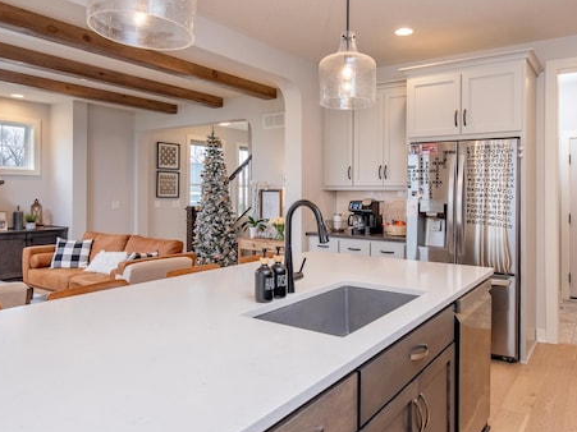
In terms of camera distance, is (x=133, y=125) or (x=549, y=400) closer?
(x=549, y=400)

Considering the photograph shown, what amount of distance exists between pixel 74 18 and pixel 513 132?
3350 millimetres

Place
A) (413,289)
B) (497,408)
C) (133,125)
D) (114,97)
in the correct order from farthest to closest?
(133,125) → (114,97) → (497,408) → (413,289)

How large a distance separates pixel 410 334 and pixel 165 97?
549cm

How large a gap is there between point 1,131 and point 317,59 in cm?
495

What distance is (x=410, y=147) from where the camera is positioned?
4158mm

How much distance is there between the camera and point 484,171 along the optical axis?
3772 mm

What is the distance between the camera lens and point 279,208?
6228 mm

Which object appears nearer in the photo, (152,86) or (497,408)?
(497,408)

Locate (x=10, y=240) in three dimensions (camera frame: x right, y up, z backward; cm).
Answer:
(-385, -35, -635)

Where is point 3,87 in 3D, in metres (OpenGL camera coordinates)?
(-3.72, 1.68, -6.00)

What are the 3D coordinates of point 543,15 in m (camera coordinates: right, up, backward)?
(1.95, 1.53, -3.52)

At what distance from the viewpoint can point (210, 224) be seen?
6481 mm

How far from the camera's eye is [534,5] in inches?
131

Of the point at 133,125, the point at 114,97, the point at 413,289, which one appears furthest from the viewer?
the point at 133,125

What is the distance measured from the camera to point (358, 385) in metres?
1.19

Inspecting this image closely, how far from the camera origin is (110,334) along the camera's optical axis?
1330 mm

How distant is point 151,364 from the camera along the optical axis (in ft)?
3.56

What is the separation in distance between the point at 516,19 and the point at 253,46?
2161 millimetres

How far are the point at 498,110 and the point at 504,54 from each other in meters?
0.44

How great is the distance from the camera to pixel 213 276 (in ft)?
7.47

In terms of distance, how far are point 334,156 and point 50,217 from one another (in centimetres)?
475

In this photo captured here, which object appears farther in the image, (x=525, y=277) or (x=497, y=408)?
(x=525, y=277)
